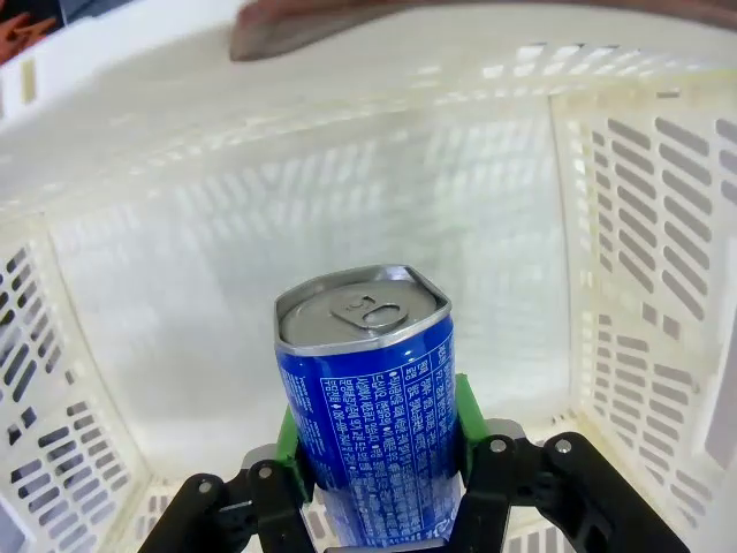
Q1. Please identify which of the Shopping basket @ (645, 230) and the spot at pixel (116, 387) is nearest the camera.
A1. Shopping basket @ (645, 230)

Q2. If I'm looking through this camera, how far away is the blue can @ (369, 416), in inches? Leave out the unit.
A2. 4.2

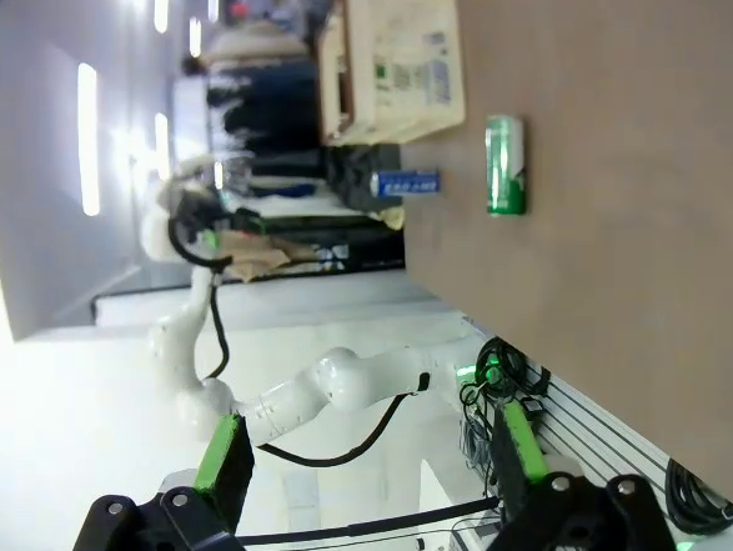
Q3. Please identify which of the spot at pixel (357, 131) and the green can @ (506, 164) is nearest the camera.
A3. green can @ (506, 164)

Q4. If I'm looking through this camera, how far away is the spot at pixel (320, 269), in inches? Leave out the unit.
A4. 72.4

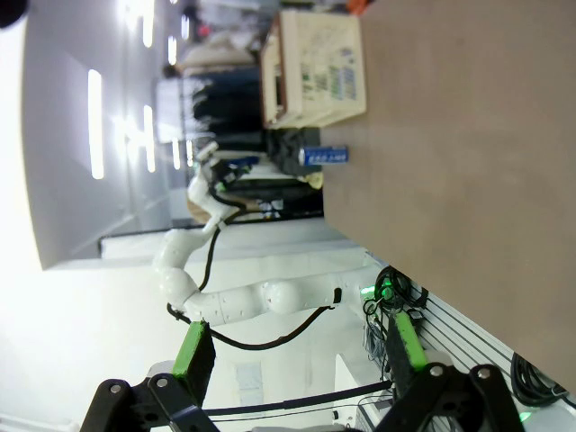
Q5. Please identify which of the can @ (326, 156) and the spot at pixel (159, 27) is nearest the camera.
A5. can @ (326, 156)

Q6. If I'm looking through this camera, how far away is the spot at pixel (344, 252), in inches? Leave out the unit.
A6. 66.4

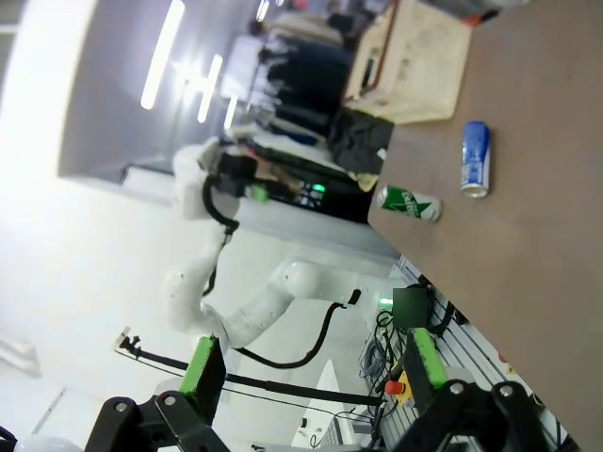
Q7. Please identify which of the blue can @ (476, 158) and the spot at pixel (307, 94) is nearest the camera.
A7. blue can @ (476, 158)

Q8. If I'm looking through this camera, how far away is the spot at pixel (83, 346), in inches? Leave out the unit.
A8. 68.7

